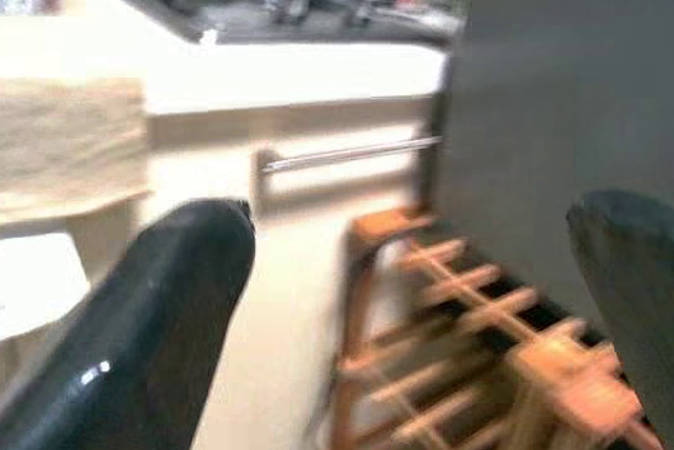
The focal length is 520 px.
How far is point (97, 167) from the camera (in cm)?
31.6
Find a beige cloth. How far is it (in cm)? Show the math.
Position in the image: (56, 149)
Edges: (55, 79), (55, 216)
Size in the image = 216 - 79 = 137 px
Real size ≈ 8.4 cm
Depth = focal length × real size / size in the image = 520 × 8.4 / 137 = 31.9 cm
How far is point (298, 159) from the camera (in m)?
0.438
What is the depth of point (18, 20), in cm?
34.7
